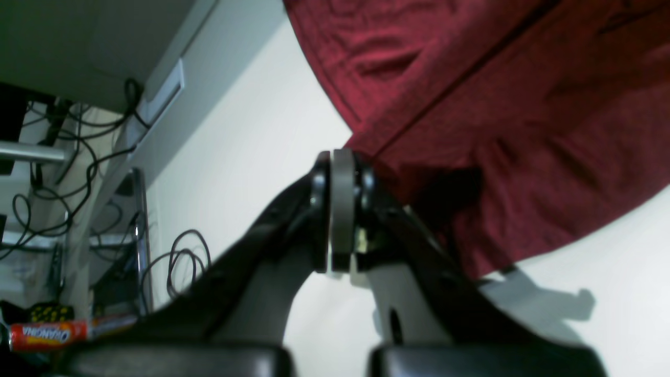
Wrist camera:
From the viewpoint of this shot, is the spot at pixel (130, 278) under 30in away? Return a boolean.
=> true
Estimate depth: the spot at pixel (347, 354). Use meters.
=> 0.208m
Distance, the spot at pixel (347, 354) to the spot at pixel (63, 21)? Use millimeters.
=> 614mm
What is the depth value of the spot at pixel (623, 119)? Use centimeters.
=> 13.4cm
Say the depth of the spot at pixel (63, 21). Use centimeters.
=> 42.5cm
